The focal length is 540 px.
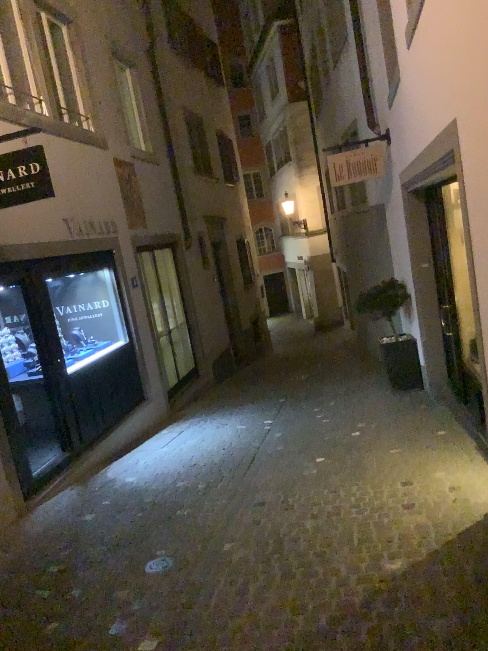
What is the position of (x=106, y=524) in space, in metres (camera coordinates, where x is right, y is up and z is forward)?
(-1.01, -1.53, 4.03)

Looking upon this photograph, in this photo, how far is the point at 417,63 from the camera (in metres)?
3.52

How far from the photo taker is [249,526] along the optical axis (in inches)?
145

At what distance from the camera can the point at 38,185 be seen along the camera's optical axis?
13.5ft

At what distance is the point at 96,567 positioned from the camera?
11.1ft

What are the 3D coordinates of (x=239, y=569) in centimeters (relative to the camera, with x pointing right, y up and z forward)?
(-2, -144, 311)

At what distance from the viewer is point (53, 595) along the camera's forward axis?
3088 millimetres

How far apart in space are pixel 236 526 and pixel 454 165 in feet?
8.80

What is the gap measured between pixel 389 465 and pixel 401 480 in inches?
13.6

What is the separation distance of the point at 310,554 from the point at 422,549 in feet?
2.05

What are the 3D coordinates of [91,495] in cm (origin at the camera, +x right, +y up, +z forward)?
(-131, -154, 469)

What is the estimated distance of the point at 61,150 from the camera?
4367mm

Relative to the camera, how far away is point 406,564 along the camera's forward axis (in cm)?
282

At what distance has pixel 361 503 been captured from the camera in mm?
3717

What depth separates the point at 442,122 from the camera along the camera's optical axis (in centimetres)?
288
